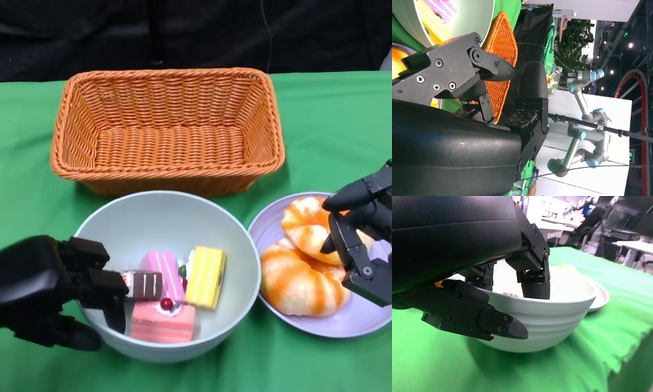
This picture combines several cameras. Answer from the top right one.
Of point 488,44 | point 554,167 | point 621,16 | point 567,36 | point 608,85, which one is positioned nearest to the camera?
point 488,44

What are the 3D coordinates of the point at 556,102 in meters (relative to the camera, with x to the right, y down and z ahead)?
(0.414, 0.066, 2.104)

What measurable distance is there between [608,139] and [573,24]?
3761mm

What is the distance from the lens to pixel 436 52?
0.304 feet

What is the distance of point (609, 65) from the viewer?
5356 mm

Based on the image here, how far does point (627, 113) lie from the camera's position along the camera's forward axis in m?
1.844

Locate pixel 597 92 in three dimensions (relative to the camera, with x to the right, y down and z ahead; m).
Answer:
(2.467, -0.192, 5.370)

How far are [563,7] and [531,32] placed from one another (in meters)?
1.894

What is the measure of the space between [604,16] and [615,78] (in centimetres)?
326.2

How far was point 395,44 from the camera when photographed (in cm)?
22.3

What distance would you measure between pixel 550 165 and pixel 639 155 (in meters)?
3.474

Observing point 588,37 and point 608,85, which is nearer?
point 588,37

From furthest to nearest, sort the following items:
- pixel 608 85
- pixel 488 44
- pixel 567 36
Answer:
pixel 608 85, pixel 567 36, pixel 488 44

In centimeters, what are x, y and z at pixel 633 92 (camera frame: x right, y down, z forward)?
(338.7, -16.4, 489.8)

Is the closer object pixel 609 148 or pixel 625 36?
pixel 609 148

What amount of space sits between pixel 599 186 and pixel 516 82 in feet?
5.054

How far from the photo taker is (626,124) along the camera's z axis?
5.932 ft

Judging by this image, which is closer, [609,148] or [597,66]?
[609,148]

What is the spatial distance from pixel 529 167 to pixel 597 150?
2.511 feet

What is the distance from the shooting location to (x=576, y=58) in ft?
14.378

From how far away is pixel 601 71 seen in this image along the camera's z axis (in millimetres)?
1259

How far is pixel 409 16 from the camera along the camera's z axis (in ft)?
0.661
